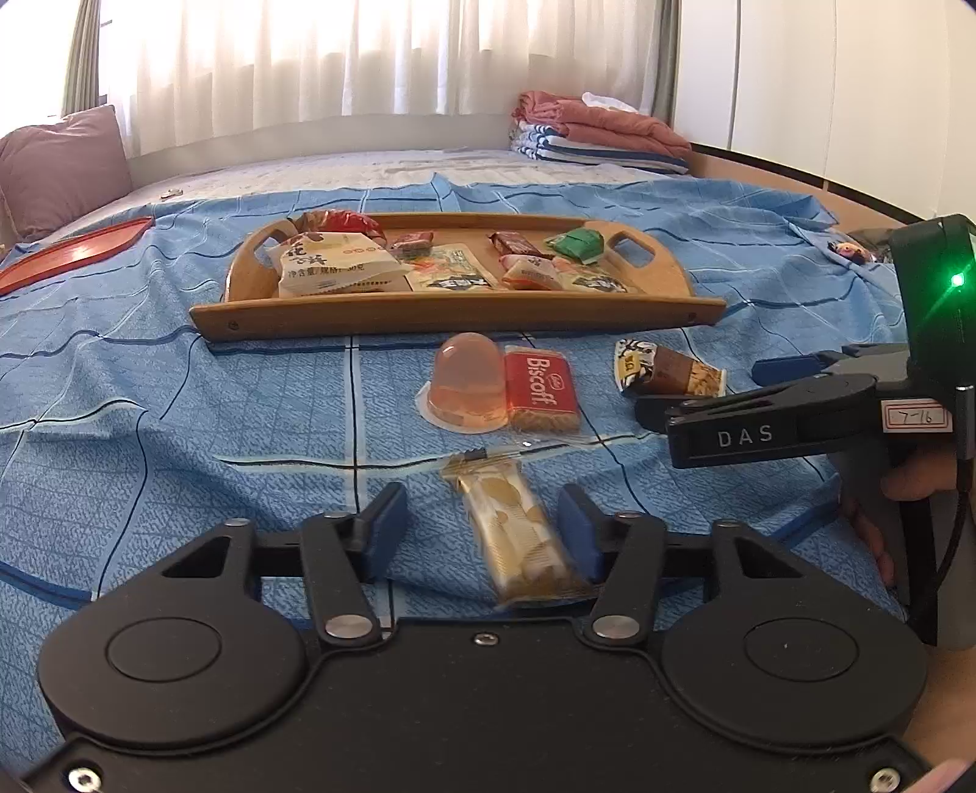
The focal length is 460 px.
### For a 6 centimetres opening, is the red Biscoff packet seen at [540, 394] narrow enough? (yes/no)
yes

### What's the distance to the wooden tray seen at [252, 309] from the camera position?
The wooden tray seen at [252, 309] sits about 25.5 centimetres away.

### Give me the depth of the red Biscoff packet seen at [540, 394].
Looks like 21.7 centimetres.

